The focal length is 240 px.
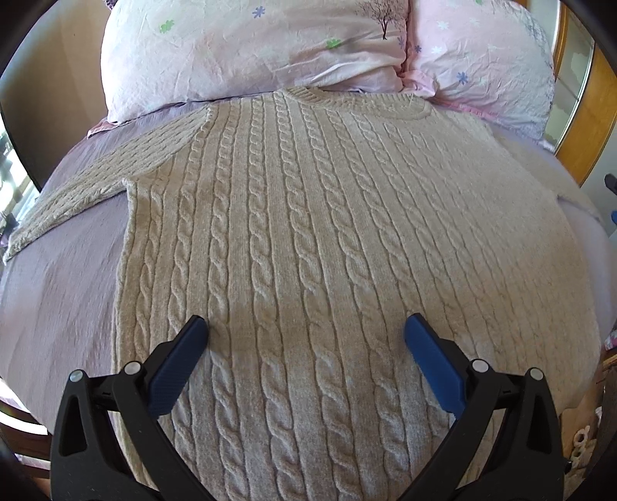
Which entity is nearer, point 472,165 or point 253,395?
point 253,395

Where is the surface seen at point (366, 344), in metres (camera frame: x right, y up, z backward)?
(0.031, -0.046, -0.109)

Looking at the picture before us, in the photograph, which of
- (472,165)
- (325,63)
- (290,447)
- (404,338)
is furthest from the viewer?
(325,63)

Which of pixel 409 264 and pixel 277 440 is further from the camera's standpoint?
pixel 409 264

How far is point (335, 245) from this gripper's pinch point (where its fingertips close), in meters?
0.044

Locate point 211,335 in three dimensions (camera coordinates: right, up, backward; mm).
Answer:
(-48, -42, -109)

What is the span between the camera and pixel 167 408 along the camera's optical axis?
0.061 m

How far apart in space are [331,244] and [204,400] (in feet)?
0.368

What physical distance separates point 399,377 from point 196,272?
124 millimetres

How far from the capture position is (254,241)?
139 millimetres

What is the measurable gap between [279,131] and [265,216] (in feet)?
0.376

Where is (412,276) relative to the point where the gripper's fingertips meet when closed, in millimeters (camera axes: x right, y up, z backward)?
(65, 21, -2)

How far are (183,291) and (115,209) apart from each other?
5.24 inches

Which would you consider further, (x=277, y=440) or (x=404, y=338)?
(x=404, y=338)

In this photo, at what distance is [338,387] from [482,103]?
538 mm

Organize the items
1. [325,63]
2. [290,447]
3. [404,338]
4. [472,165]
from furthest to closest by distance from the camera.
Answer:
[325,63] > [472,165] > [404,338] > [290,447]

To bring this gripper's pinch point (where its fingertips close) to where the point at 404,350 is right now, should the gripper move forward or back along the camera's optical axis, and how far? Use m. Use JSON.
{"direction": "back", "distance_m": 0.024}

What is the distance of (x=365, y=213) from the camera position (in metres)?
0.156

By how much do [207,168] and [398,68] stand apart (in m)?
0.347

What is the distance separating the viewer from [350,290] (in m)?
0.125

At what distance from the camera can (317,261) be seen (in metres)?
0.134

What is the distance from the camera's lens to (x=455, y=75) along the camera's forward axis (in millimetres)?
274

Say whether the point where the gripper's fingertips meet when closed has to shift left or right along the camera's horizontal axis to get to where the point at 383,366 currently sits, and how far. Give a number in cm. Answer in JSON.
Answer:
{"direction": "right", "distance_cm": 3.9}

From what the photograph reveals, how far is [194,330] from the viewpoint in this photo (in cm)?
9.5

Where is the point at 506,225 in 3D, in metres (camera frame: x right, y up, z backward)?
(0.190, 0.026, -0.163)

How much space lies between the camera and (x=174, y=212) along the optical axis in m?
0.150

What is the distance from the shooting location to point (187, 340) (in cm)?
8.8
